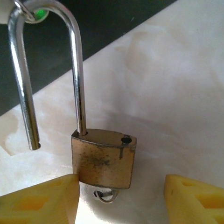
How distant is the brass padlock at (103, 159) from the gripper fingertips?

approx 1.9 cm

